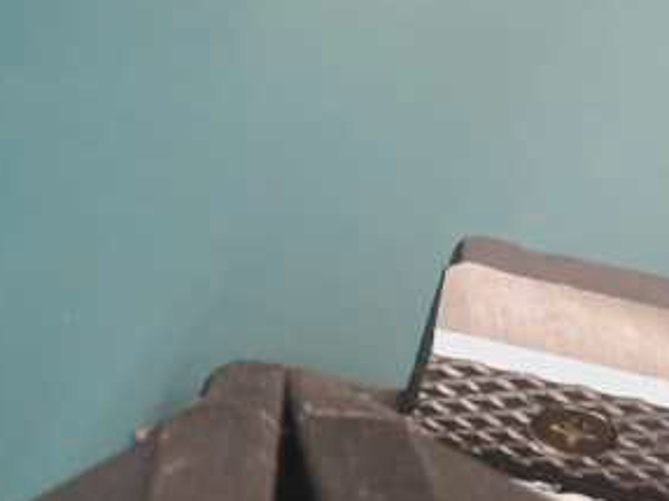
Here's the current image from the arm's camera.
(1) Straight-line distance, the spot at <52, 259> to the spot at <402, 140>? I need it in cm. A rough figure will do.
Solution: About 7 cm
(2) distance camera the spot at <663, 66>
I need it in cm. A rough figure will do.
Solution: About 30 cm
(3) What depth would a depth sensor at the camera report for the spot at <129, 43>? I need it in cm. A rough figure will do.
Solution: About 28 cm
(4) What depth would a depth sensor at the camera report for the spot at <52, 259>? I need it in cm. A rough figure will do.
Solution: About 25 cm
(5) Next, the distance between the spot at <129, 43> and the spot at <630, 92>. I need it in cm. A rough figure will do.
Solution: About 10 cm
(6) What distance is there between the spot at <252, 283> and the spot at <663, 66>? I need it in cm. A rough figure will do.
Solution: About 10 cm
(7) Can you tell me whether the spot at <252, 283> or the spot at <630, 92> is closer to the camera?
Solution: The spot at <252, 283>
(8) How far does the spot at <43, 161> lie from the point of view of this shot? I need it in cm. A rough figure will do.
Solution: About 26 cm
